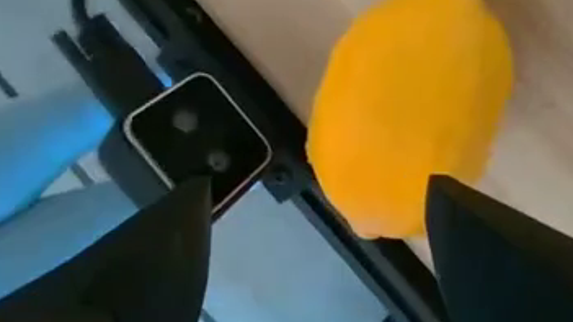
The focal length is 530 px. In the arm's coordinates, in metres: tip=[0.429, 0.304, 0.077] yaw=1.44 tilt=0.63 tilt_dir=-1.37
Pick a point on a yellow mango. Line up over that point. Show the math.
Yellow mango: pixel (410, 105)
Where the gripper would land: (376, 143)
Gap right in the picture ≈ 0.006 m
Gap up in the picture ≈ 0.011 m
Picture right, in the arm's axes = (cos(yaw), sin(yaw)) = (cos(1.44), sin(1.44)) = (0.130, 0.991)
Picture up, in the arm's axes = (-sin(yaw), cos(yaw)) = (-0.991, 0.130)
Move = gap right * picture right + gap up * picture up = 0.006 * (0.130, 0.991) + 0.011 * (-0.991, 0.130) = (-0.010, 0.007) m
Goal = tip + move = (0.429, 0.304) + (-0.010, 0.007) = (0.419, 0.311) m
Length of the move = sqrt((-0.010)^2 + 0.007^2) = 0.012 m
Already lined up (within 0.02 m)? 0.012 < 0.02, so yes
